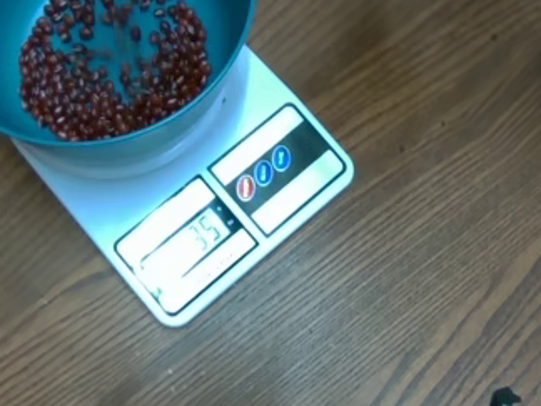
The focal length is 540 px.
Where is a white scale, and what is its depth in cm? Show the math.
Position in the image: (184, 211)
Edge pixels: (92, 238), (282, 82)
Span in the image = √((282 - 92)² + (238 - 82)²) = 246 px
Physical span ≈ 15.2 cm
Distance from the camera = focal length · physical span / span in the image = 540 · 15.2 / 246 = 33.4 cm
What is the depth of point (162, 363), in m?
0.33
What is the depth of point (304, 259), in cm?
33.9
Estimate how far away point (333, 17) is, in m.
0.38
